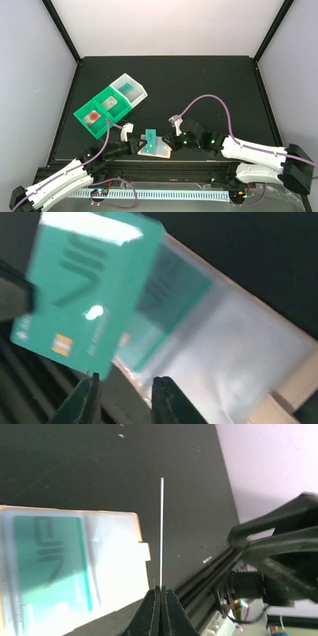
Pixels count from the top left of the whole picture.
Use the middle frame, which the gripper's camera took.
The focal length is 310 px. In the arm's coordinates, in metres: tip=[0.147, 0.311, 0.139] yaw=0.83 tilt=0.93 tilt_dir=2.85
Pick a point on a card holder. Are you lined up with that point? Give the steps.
Card holder: at (247, 351)
Going straight down, the gripper lands at: (222, 396)
Error right in the image ≈ 0.018 m
Error up in the image ≈ 0.026 m
Image right, in the arm's axes = (cos(yaw), sin(yaw)) = (cos(0.83), sin(0.83)) = (0.675, 0.738)
Image up, in the arm's axes = (-sin(yaw), cos(yaw)) = (-0.738, 0.675)
Move = error right × image right + error up × image up = 0.018 × (0.675, 0.738) + 0.026 × (-0.738, 0.675) = (-0.007, 0.031) m
Target = tip + move = (0.147, 0.311) + (-0.007, 0.031) = (0.140, 0.342) m
Distance to move = √((-0.007)² + 0.031²) = 0.032 m
Lined up (within 0.02 m)? 0.032 ≥ 0.02, so no
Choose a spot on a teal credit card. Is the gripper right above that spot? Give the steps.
Teal credit card: at (89, 293)
Going straight down, the gripper lands at: (222, 396)
Error right in the image ≈ -0.033 m
Error up in the image ≈ 0.045 m
Image right, in the arm's axes = (cos(yaw), sin(yaw)) = (cos(0.83), sin(0.83)) = (0.675, 0.738)
Image up, in the arm's axes = (-sin(yaw), cos(yaw)) = (-0.738, 0.675)
Move = error right × image right + error up × image up = -0.033 × (0.675, 0.738) + 0.045 × (-0.738, 0.675) = (-0.055, 0.006) m
Target = tip + move = (0.147, 0.311) + (-0.055, 0.006) = (0.092, 0.317) m
Distance to move = √((-0.055)² + 0.006²) = 0.055 m
Lined up (within 0.02 m)? 0.055 ≥ 0.02, so no
